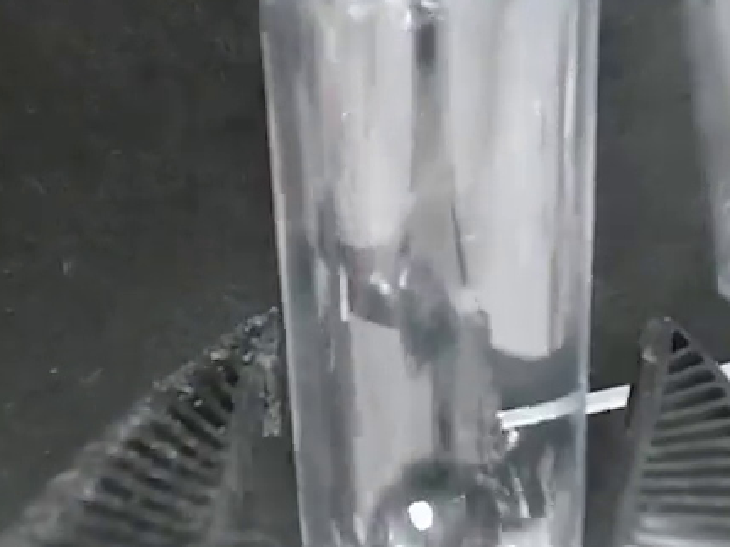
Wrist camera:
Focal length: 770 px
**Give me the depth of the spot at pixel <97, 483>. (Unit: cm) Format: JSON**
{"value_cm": 10.9}

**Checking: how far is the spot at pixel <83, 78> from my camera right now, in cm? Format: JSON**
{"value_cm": 11.9}

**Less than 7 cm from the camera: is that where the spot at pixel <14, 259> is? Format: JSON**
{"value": false}

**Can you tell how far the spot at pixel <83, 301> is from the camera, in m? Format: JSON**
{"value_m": 0.130}

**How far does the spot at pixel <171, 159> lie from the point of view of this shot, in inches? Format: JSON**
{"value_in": 4.9}

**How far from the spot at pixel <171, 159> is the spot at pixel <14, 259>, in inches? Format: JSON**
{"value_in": 1.2}

